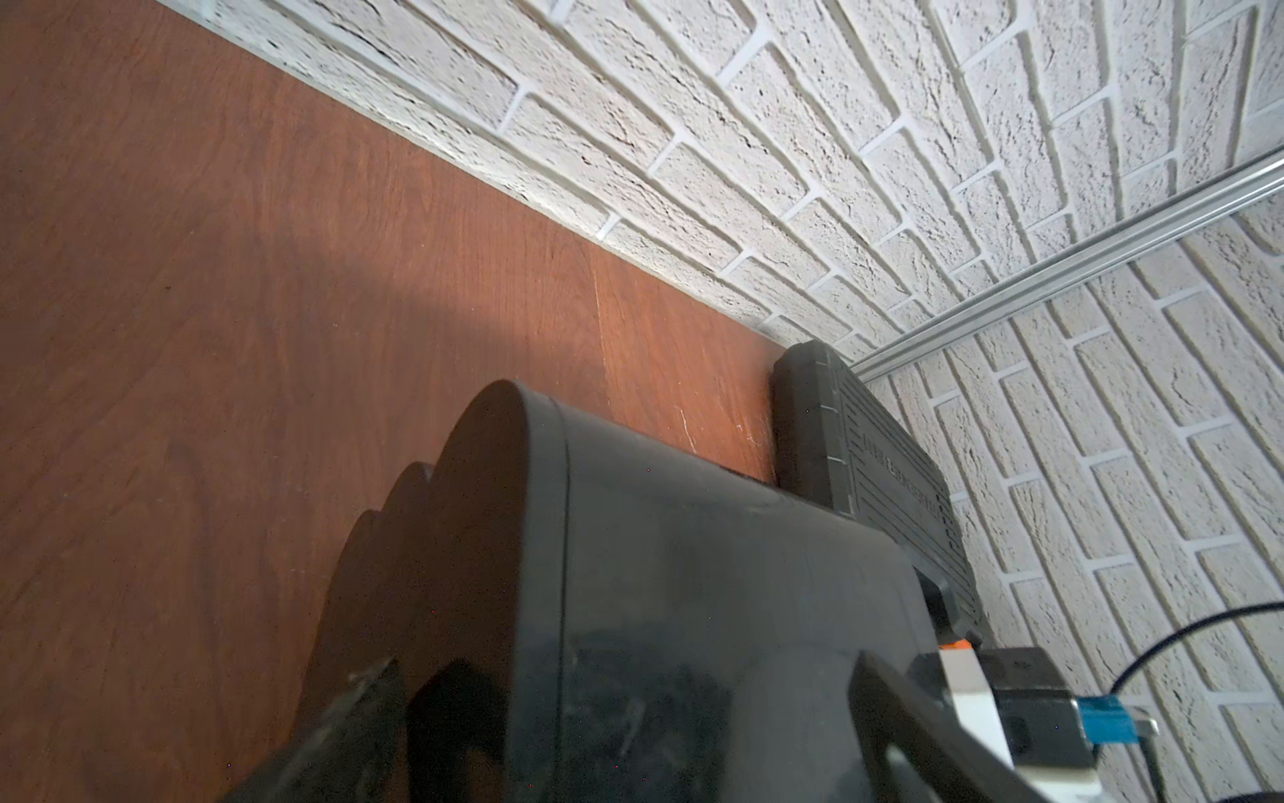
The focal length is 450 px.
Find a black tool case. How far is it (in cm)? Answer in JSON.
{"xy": [853, 464], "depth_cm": 48.0}
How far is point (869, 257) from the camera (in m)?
0.58
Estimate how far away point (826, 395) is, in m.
0.51
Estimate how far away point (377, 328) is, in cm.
27.3
